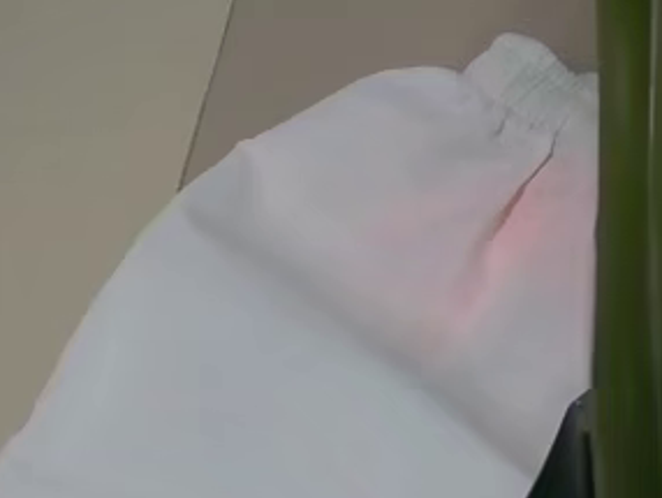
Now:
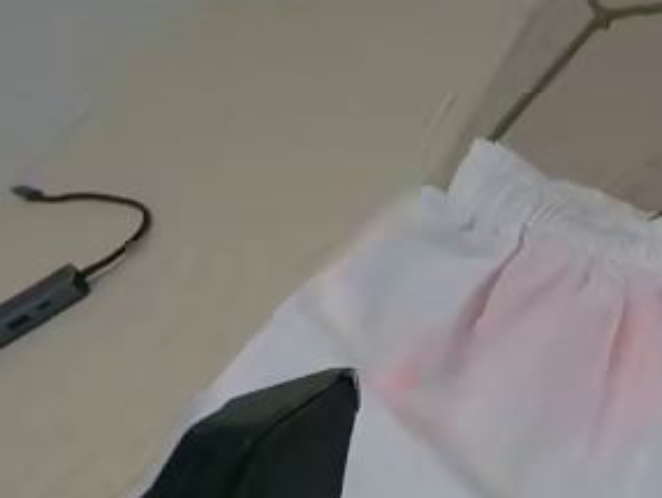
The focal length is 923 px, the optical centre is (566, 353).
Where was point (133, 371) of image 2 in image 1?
out of view
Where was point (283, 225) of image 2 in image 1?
[20, 129]
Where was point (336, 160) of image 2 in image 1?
[69, 30]
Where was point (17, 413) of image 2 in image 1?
out of view
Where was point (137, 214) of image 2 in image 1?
out of view
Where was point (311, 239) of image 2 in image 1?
[62, 144]
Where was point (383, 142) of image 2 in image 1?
out of view
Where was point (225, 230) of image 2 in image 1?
out of view
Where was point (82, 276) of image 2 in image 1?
out of view
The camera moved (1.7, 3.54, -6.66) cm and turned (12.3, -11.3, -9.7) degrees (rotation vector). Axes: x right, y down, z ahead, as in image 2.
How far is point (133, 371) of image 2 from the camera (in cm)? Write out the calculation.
Match in image 1: out of view, so can't triangulate
Depth by eye ~ 49.1 cm
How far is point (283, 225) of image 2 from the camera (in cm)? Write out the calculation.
Match in image 1: (20, 129)
Lens distortion: too large to triangulate
Depth by eye ~ 55.3 cm
